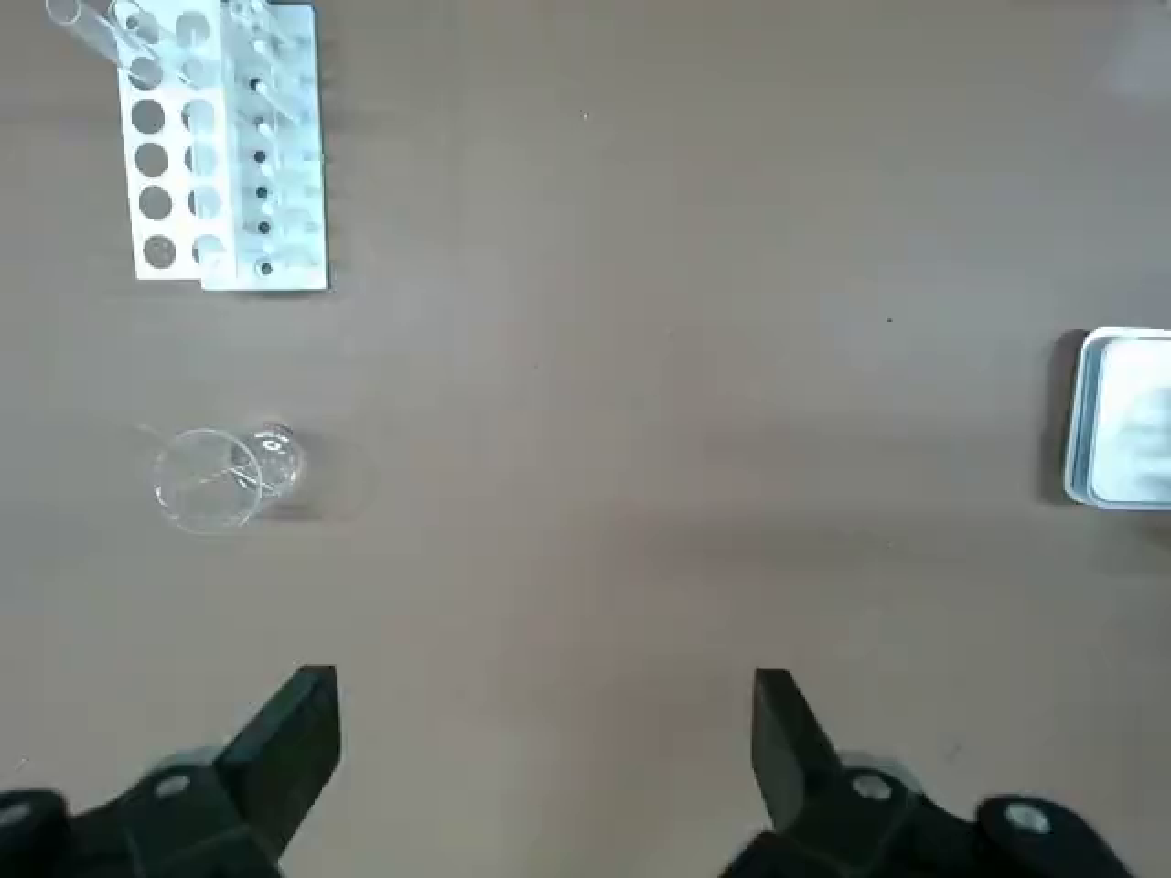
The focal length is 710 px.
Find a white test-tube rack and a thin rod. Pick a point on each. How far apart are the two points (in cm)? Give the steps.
White test-tube rack: pixel (227, 147), depth ≈ 47.8 cm
Thin rod: pixel (253, 481), depth ≈ 59.8 cm
Gap across the image ≈ 23.6 cm
Depth gap = 59.8 - 47.8 = 12.0 cm
Total distance = √(gap across the image² + depth gap²) = √(23.6² + 12.0²) = 26.5 cm
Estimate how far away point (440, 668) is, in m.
0.625
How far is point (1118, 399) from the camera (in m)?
0.571
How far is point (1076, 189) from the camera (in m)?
0.582
